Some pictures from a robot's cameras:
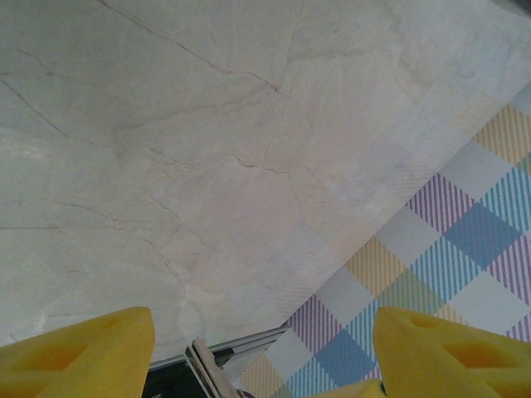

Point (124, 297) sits 23 cm from the camera.
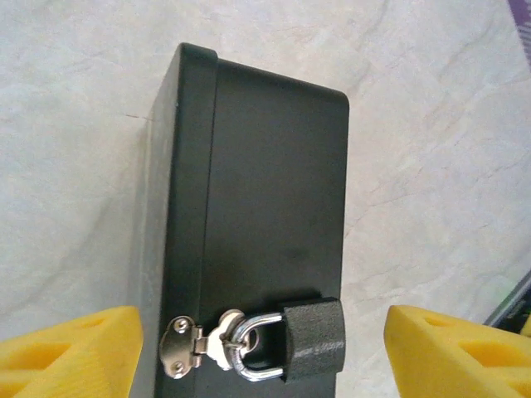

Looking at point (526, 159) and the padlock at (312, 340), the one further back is point (526, 159).
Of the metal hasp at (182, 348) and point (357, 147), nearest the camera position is the metal hasp at (182, 348).
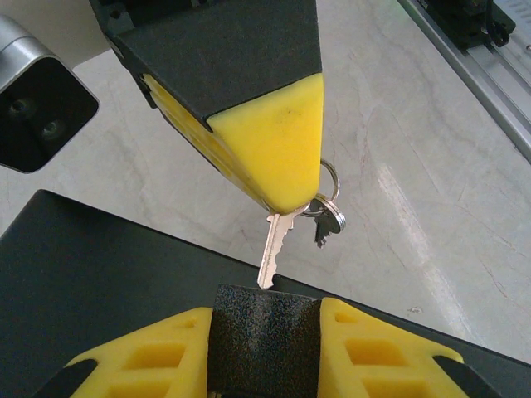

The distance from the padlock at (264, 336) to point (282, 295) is 1 cm.
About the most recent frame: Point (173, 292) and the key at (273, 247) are 4 cm apart.
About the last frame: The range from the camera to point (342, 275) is 28 cm.
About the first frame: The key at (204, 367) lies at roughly 41 cm from the camera.
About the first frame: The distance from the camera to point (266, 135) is 20 cm.
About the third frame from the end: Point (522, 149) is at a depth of 59 cm.
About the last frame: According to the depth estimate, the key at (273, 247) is 10 cm from the camera.
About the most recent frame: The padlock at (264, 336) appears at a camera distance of 8 cm.
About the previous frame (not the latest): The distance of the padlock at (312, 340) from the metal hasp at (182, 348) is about 5 cm.
